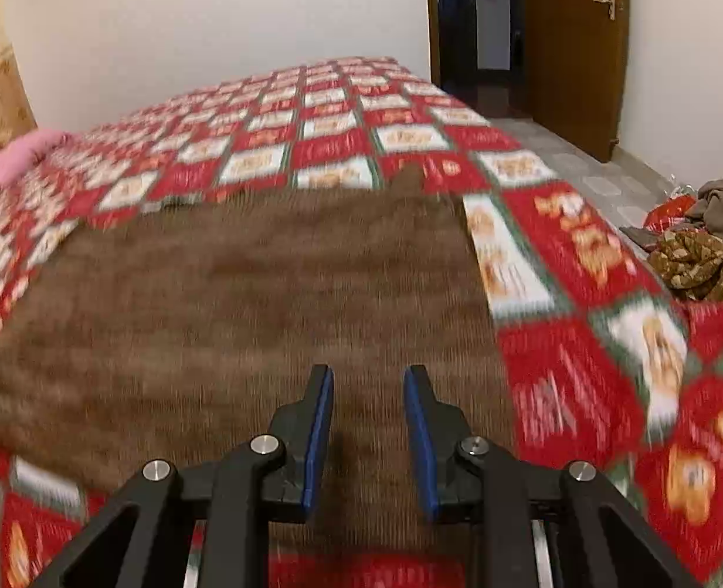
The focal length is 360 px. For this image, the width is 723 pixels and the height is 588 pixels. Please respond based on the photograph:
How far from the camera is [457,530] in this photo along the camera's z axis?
0.361 feet

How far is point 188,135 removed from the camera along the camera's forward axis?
0.563 m

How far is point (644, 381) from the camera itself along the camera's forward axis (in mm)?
135

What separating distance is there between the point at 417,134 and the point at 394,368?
1.114ft

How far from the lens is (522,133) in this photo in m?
2.030

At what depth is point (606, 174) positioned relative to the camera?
1569mm

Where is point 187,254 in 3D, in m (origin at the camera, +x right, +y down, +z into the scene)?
(-0.132, -0.029, 0.251)

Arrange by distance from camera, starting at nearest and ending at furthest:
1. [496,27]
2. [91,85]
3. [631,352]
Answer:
[631,352]
[91,85]
[496,27]

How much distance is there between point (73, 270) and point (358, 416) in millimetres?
310

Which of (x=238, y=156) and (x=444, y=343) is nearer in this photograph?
(x=444, y=343)

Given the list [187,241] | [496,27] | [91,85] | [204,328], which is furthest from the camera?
[496,27]

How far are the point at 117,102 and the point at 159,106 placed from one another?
1084 mm

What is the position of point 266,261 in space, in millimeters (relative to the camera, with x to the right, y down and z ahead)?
(-62, -21, 231)

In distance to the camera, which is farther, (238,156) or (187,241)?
(238,156)

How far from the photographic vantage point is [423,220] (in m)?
0.229

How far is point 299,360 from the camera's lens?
17.6 centimetres

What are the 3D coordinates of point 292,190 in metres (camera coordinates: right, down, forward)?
(-0.058, -0.086, 0.290)

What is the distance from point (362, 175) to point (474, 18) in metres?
3.958

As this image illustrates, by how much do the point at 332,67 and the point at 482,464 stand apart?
1074mm

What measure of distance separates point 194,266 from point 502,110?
113.04 inches

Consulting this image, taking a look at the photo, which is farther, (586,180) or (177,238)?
(586,180)

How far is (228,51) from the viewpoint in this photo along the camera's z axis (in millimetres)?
1620

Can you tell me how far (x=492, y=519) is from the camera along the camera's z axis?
0.054 meters
